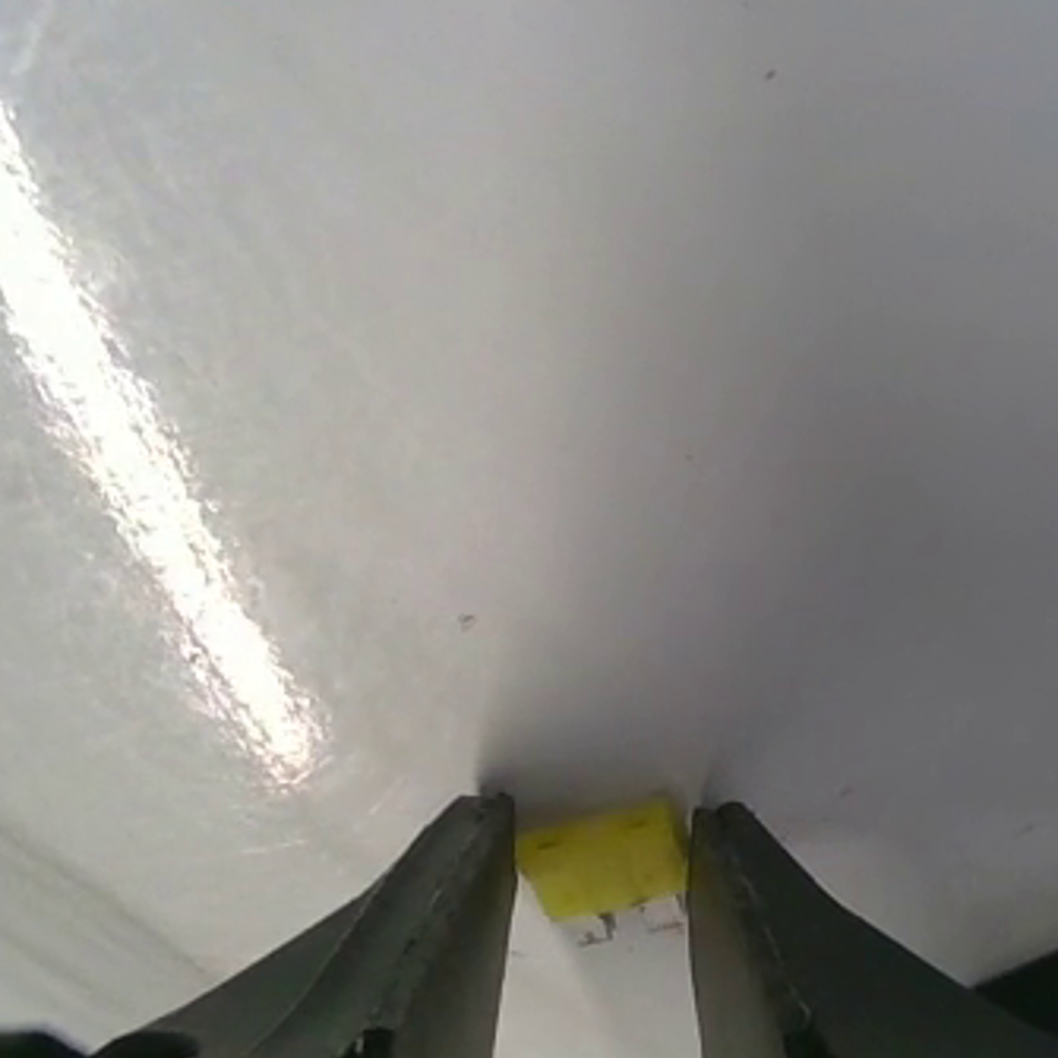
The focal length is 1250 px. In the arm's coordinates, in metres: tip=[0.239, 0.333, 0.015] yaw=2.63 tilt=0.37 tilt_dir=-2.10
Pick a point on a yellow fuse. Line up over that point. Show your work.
Yellow fuse: pixel (595, 866)
Where the gripper would land: (574, 821)
Gap right in the image ≈ 0.002 m
Gap up in the image ≈ -0.006 m
Image right, in the arm's axes = (cos(yaw), sin(yaw)) = (cos(2.63), sin(2.63)) = (-0.872, 0.490)
Image up, in the arm's axes = (-sin(yaw), cos(yaw)) = (-0.490, -0.872)
Move = gap right * image right + gap up * image up = 0.002 * (-0.872, 0.490) + (-0.006) * (-0.490, -0.872) = (0.001, 0.006) m
New position = tip + move = (0.239, 0.333) + (0.001, 0.006) = (0.240, 0.339) m
Distance to move = sqrt(0.001^2 + 0.006^2) = 0.006 m
Lined up already (within 0.02 m)? 0.006 < 0.02, so yes
